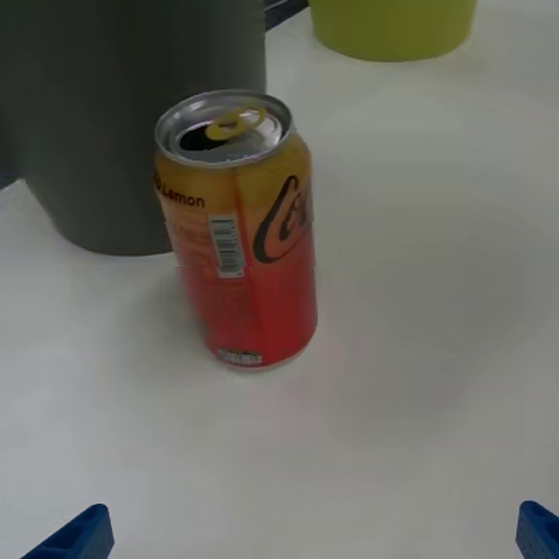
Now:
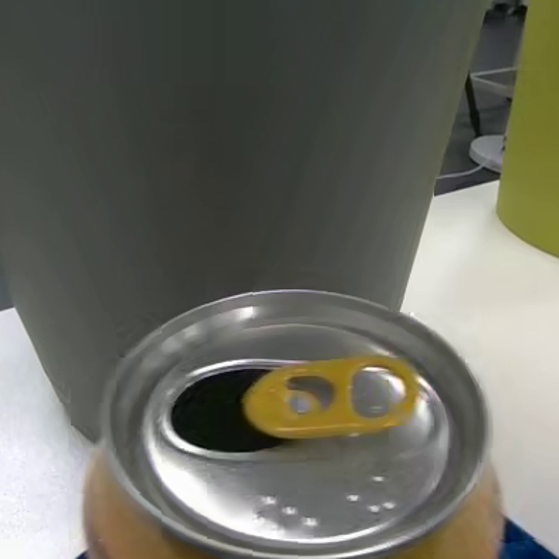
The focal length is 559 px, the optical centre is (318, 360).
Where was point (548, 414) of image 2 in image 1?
[377, 163]
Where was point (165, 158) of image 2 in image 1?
[124, 43]
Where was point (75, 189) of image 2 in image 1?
[76, 74]
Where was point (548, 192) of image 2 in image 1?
[345, 8]
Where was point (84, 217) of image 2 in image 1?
[83, 90]
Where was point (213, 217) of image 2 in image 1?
[154, 72]
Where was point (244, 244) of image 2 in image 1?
[174, 85]
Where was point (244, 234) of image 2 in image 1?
[172, 78]
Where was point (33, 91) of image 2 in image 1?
[47, 21]
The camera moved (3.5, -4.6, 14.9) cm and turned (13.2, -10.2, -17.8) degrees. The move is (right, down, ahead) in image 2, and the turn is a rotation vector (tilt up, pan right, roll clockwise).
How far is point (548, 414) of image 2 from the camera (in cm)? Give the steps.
Match in image 1: (377, 163)
Lens distortion: small
With the camera's turn undone = (377, 163) rotated by (-13.2, 10.2, 17.8) degrees = (512, 334)
Shift in y = 334 − 414 = -80 px
Pixels from centre = 334 − 360 = -26 px
Depth = (focal length × move down − pixels from centre × move ahead) / shift = (559 × (-4.6) − (-26) × 14.9) / (-80) = (-2571.4 − (-387.4)) / (-80) = -2184 / (-80) = 27.3 cm
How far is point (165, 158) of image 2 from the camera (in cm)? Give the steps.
Match in image 1: (124, 43)
Lens distortion: small
With the camera's turn undone = (124, 43) rotated by (-13.2, 10.2, 17.8) degrees = (315, 178)
Shift in x = 315 − 165 = 150 px
Pixels from centre = 315 − 318 = -3 px
Depth = (focal length × move right − pixels from centre × move ahead) / shift = (559 × 3.5 − (-3) × 14.9) / 150 = (1956.5 − (-44.7)) / 150 = 2001.2 / 150 = 13.3 cm
